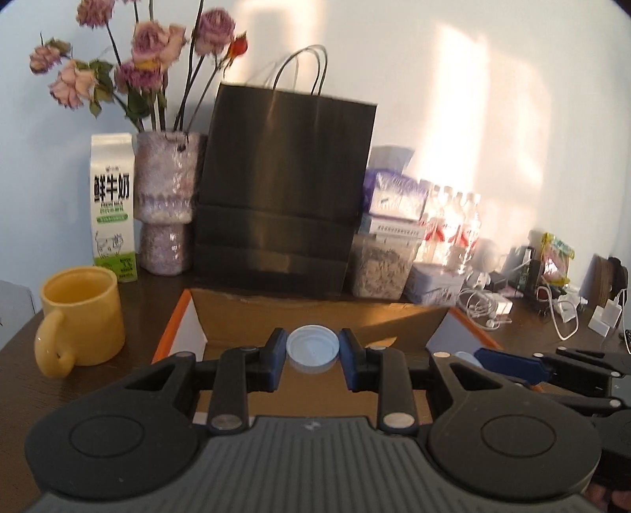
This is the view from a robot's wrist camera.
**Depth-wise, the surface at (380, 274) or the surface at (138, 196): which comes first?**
the surface at (138, 196)

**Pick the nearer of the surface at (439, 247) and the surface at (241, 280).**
the surface at (241, 280)

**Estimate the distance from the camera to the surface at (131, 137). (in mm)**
368 millimeters

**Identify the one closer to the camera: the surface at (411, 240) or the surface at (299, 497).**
the surface at (299, 497)

